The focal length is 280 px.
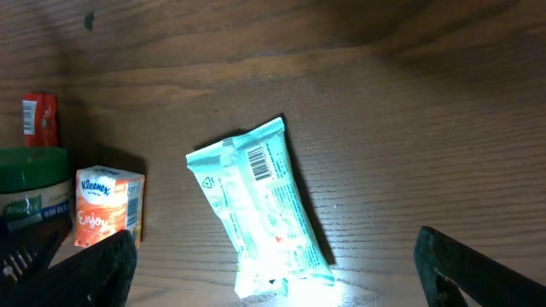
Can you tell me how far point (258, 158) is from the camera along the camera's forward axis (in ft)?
0.683

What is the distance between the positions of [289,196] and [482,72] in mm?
152

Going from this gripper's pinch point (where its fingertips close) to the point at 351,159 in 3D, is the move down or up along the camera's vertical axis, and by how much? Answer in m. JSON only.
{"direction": "up", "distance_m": 0.029}

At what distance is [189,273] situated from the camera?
25.9 cm

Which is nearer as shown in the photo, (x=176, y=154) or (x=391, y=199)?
(x=391, y=199)

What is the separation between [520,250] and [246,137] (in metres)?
0.209

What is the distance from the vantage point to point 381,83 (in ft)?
0.639

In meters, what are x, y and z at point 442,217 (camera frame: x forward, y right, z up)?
(0.198, 0.124, -0.047)

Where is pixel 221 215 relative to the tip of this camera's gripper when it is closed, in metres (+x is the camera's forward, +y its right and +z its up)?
(0.118, -0.038, -0.014)

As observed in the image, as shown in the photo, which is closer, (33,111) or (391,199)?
(391,199)

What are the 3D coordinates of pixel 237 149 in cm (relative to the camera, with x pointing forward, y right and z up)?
(21.5, -2.5, 0.2)

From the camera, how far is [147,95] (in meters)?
0.242

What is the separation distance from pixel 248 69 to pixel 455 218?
188 millimetres

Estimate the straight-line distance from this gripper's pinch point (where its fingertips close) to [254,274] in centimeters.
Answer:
13.3

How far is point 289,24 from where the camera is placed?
20.4cm

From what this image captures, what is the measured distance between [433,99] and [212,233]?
204 millimetres

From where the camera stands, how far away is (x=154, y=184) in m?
0.254

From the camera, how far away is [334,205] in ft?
0.709

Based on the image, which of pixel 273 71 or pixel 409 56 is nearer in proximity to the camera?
pixel 409 56

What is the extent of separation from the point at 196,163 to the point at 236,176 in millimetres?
39

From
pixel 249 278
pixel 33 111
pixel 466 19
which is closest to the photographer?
pixel 466 19

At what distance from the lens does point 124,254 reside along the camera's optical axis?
8.7 cm

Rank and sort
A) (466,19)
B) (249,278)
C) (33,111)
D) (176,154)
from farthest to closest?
(33,111)
(176,154)
(249,278)
(466,19)

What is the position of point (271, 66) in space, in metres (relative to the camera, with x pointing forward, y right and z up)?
(0.212, 0.001, 0.066)

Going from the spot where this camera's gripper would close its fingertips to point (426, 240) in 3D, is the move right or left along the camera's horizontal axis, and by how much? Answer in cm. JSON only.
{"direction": "right", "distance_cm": 5.1}

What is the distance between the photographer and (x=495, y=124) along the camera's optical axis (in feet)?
0.596

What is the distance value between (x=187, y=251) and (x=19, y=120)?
0.732ft
